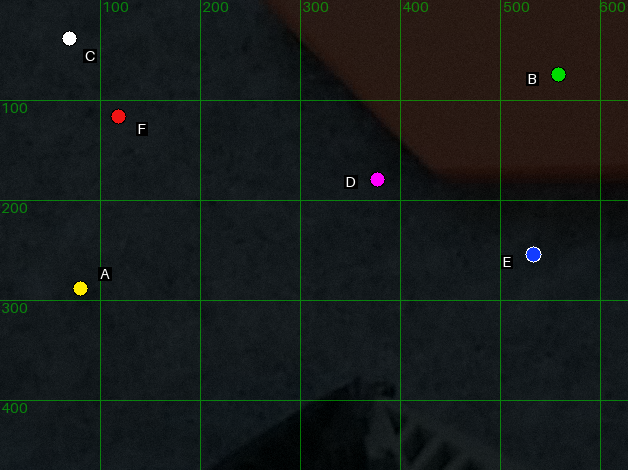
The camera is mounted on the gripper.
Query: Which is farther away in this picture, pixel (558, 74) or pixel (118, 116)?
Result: Pixel (118, 116).
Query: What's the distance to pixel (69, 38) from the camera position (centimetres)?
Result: Approx. 15.4 centimeters.
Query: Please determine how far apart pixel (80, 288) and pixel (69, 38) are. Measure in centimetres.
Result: Approx. 3.5 centimeters.
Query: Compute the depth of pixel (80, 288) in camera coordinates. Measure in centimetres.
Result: Approx. 15.0 centimeters.
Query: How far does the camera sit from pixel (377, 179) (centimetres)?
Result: Approx. 13.9 centimeters.
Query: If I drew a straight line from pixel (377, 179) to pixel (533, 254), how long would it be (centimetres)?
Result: Approx. 2.3 centimeters.
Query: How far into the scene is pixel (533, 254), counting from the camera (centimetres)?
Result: Approx. 13.2 centimeters.
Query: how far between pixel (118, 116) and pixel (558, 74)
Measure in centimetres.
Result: Approx. 6.2 centimeters.
